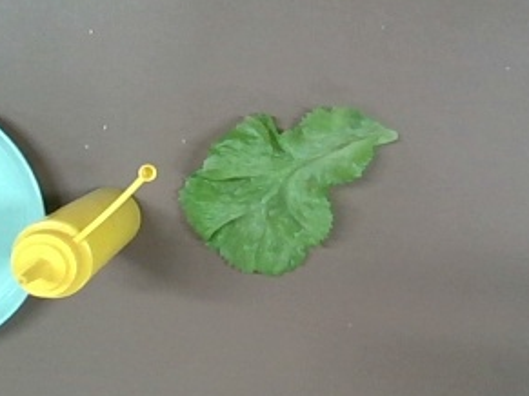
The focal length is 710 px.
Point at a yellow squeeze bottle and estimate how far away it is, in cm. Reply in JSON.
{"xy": [59, 251], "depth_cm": 39.7}
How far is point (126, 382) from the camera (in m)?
0.569
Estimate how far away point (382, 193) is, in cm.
55.7
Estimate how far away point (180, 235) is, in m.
0.554
